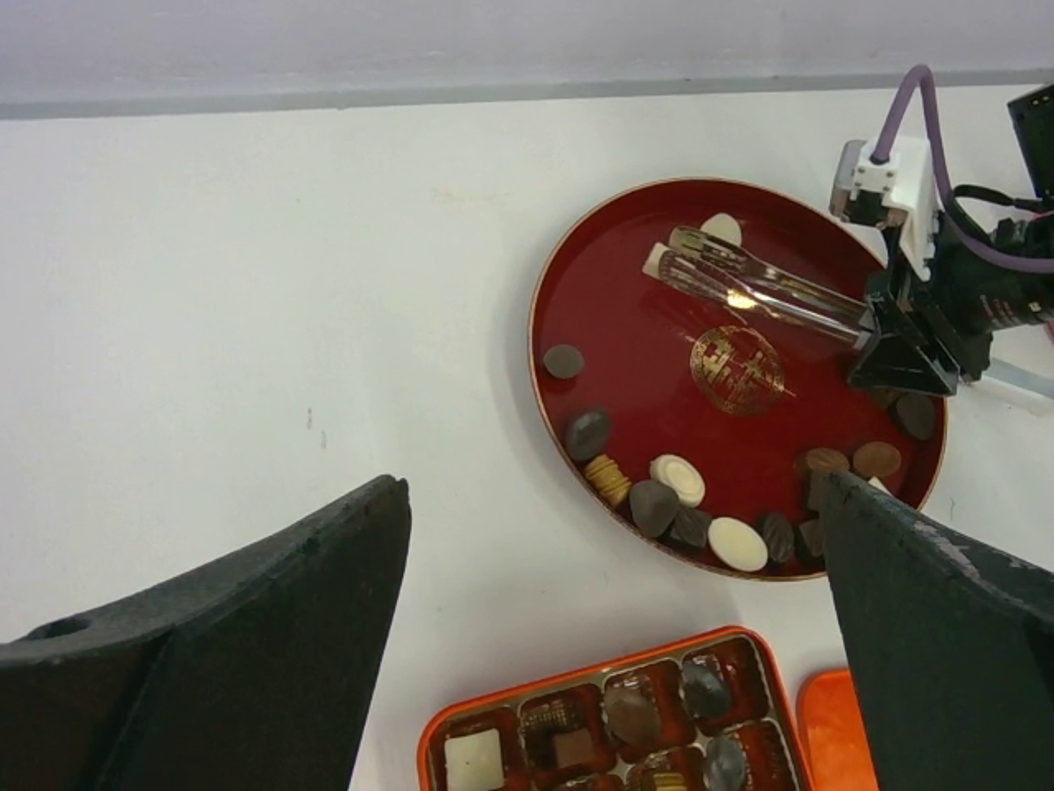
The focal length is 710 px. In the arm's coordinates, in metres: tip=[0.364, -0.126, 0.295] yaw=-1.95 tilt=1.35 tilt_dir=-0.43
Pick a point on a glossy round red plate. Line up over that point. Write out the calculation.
Glossy round red plate: at (720, 388)
Spot straight below the gripper: (509, 652)
Gap right in the picture ≈ 0.134 m
Gap up in the picture ≈ 0.175 m
Picture right, in the arm's axes = (cos(yaw), sin(yaw)) = (cos(-1.95), sin(-1.95)) = (-0.370, -0.929)
Picture up, in the arm's axes = (-sin(yaw), cos(yaw)) = (0.929, -0.370)
Move = gap right × picture right + gap up × picture up = 0.134 × (-0.370, -0.929) + 0.175 × (0.929, -0.370) = (0.113, -0.189) m
Goal = tip + move = (0.364, -0.126) + (0.113, -0.189) = (0.477, -0.315) m
Length of the move = √(0.113² + (-0.189)²) = 0.220 m
Lined up already (within 0.02 m)? 0.220 ≥ 0.02, so no
